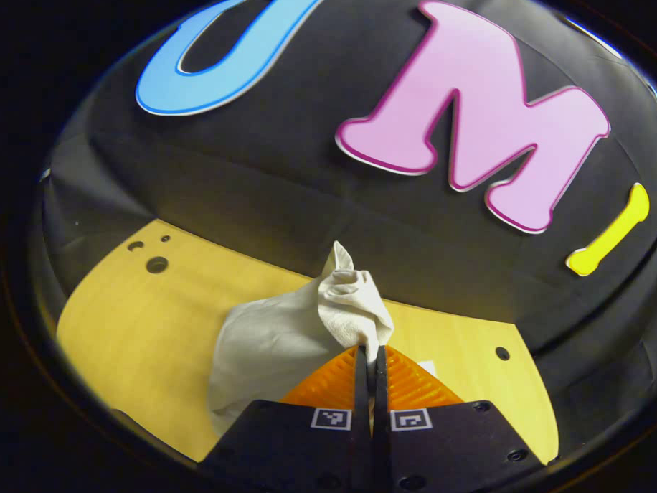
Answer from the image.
1. Estimate how far the spot at <232, 126> lies from the spot at <339, 207> in the physical scene.
~20.2 centimetres
2. From where this photo was taken, how far away is the spot at <346, 359>?
That's 11.3 centimetres.
3. From this vantage point, how far off is the spot at <369, 137>?
The camera is 23.3 centimetres from the spot at <369, 137>.
